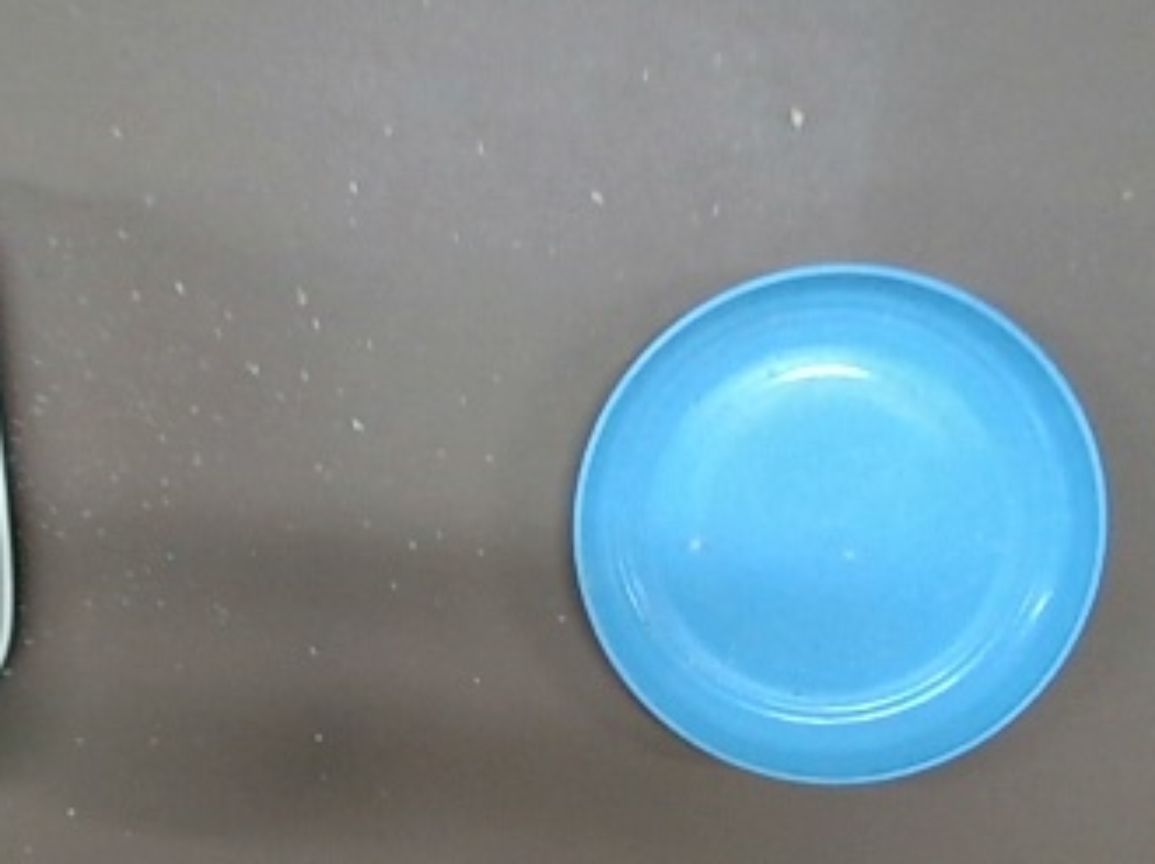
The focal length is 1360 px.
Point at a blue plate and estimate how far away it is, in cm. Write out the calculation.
Location: (845, 477)
Edges: (575, 524), (1104, 524)
Size in pixels = 1104 - 575 = 529 px
Real size ~ 19.7 cm
Depth = focal length * real size / size in pixels = 1360 * 19.7 / 529 = 50.6 cm
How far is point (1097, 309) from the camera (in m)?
0.517
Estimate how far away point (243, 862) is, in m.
0.558
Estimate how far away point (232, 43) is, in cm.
52.0
